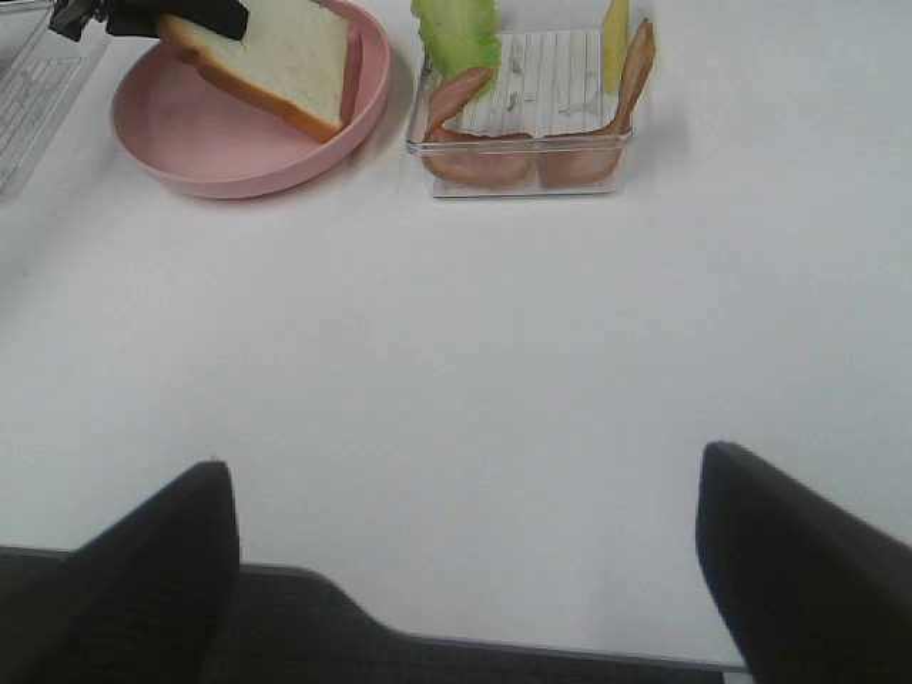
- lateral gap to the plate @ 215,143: 16.1 cm to the left
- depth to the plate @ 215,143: 50.7 cm
